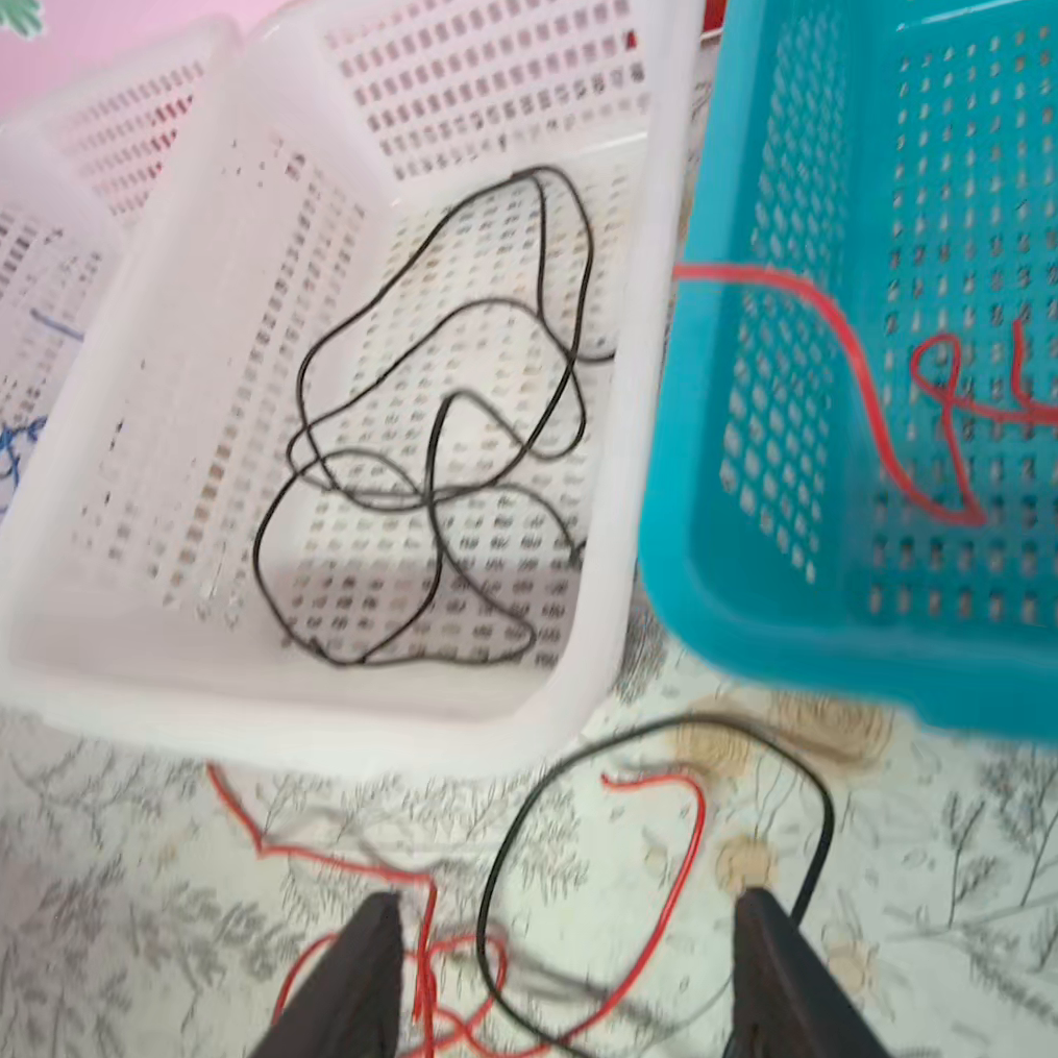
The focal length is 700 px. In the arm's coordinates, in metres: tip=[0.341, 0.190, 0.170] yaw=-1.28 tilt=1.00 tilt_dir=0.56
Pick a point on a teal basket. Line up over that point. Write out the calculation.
Teal basket: at (972, 95)
Spot straight below the gripper: (760, 938)
Error right in the picture ≈ 0.128 m
Error up in the picture ≈ 0.301 m
Picture right, in the arm's axes = (cos(yaw), sin(yaw)) = (cos(-1.28), sin(-1.28)) = (0.287, -0.958)
Picture up, in the arm's axes = (-sin(yaw), cos(yaw)) = (0.958, 0.287)
Move = error right × picture right + error up × picture up = 0.128 × (0.287, -0.958) + 0.301 × (0.958, 0.287) = (0.325, -0.036) m
New position = tip + move = (0.341, 0.190) + (0.325, -0.036) = (0.666, 0.154) m
Distance to move = √(0.325² + (-0.036)²) = 0.327 m
Already lined up (within 0.02 m)? 0.327 ≥ 0.02, so no
